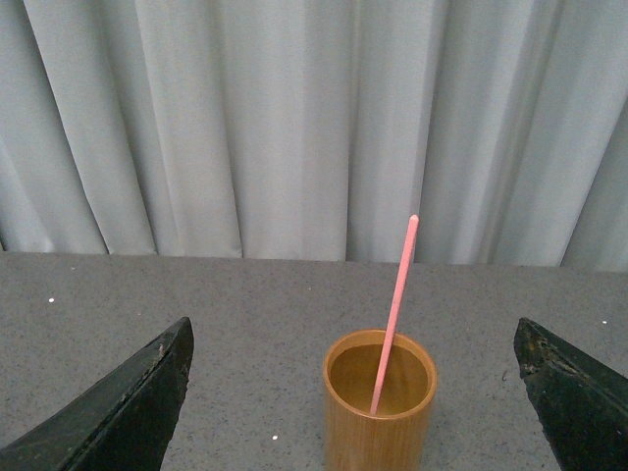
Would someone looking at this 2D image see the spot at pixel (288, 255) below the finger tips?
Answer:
No
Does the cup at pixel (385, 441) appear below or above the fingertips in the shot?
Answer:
Below
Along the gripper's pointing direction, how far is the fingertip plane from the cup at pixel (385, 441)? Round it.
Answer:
About 8 centimeters
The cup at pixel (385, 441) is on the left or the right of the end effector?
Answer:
Right
